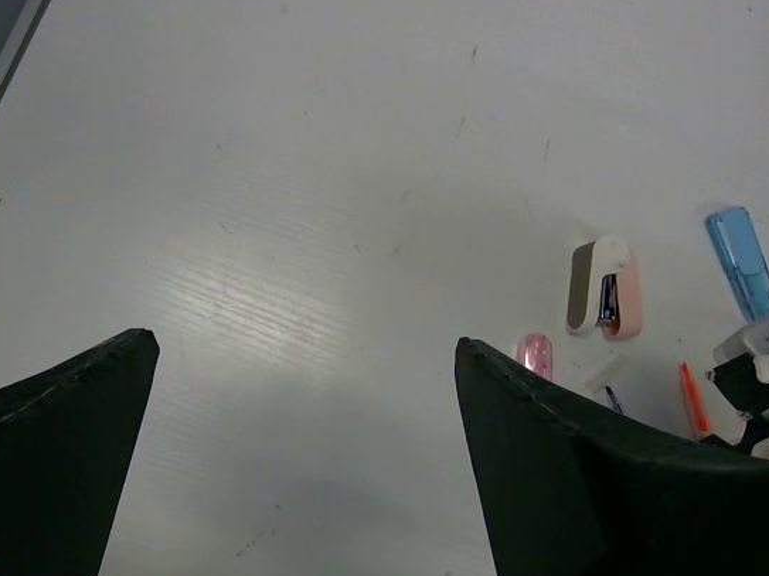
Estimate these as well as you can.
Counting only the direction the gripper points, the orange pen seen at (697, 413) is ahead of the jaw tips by 88 mm.
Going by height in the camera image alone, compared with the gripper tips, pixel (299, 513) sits lower.
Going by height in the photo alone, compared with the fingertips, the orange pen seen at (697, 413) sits lower.
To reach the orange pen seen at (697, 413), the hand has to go right.
